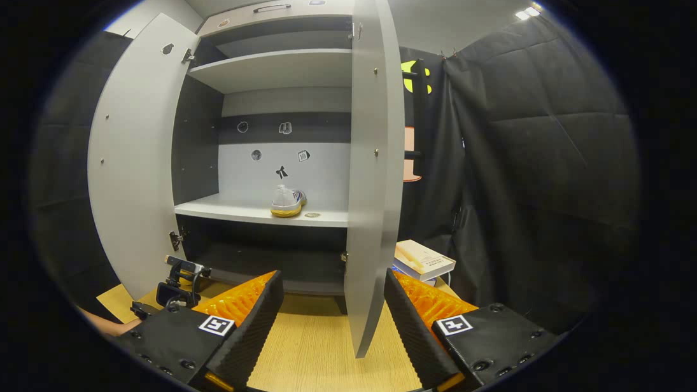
Operator: What distance is there between the surface at (247, 108) and the surface at (306, 103)?
Robot: around 22.3 cm
Operator: What's the depth to the surface at (256, 105)?
Robot: around 60.5 cm
Operator: what is distance of the surface at (429, 161) to the camera
Robot: around 100.5 cm
